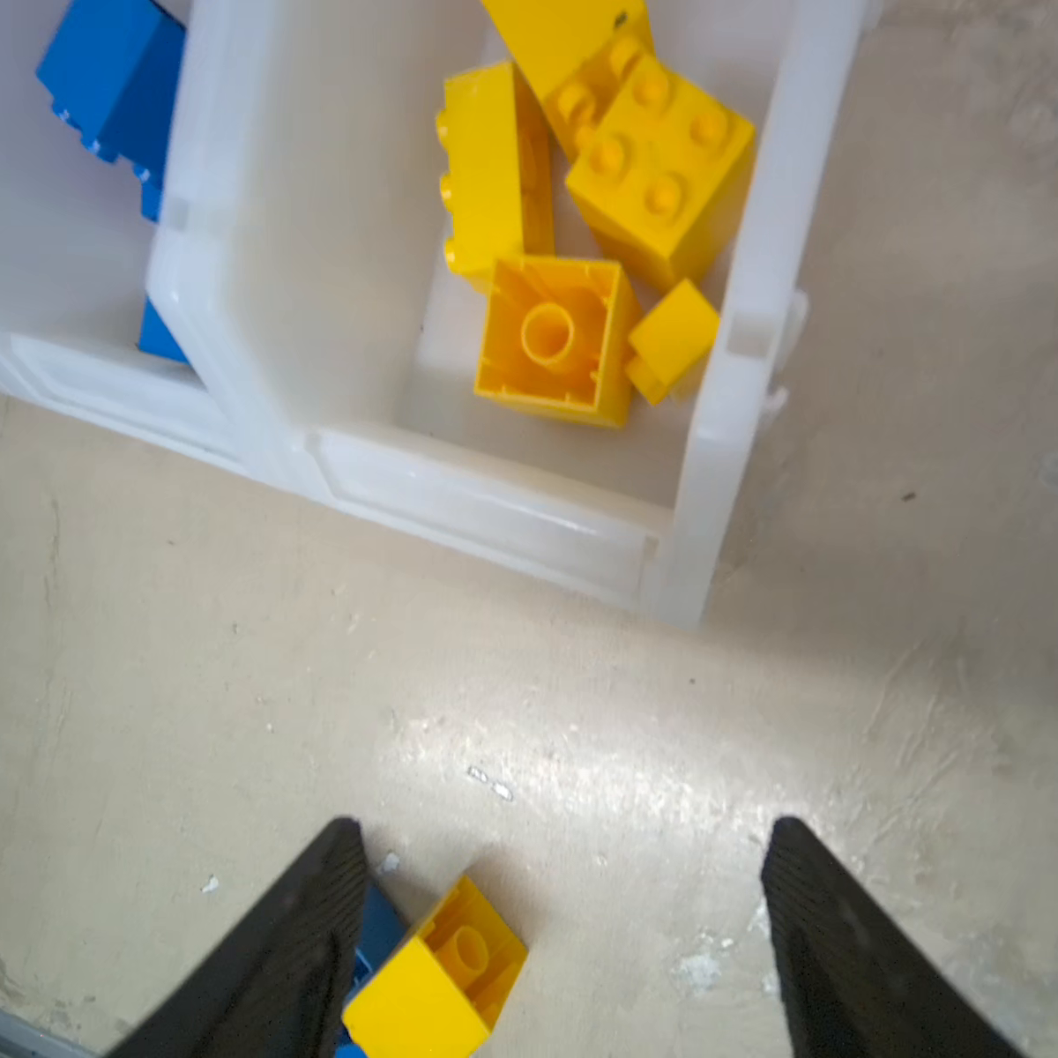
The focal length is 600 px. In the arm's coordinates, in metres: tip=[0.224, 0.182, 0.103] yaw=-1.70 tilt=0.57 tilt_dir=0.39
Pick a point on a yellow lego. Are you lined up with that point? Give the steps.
Yellow lego: at (425, 1011)
Where the gripper would land: (648, 706)
Offset right in the picture ≈ -0.059 m
Offset up in the picture ≈ -0.077 m
Picture right, in the arm's axes = (cos(yaw), sin(yaw)) = (cos(-1.70), sin(-1.70)) = (-0.129, -0.992)
Picture up, in the arm's axes = (-sin(yaw), cos(yaw)) = (0.992, -0.129)
Move = offset right × picture right + offset up × picture up = -0.059 × (-0.129, -0.992) + (-0.077) × (0.992, -0.129) = (-0.069, 0.068) m
Target = tip + move = (0.224, 0.182) + (-0.069, 0.068) = (0.155, 0.250) m
Length of the move = √((-0.069)² + 0.068²) = 0.097 m
Lined up (within 0.02 m)? 0.097 ≥ 0.02, so no
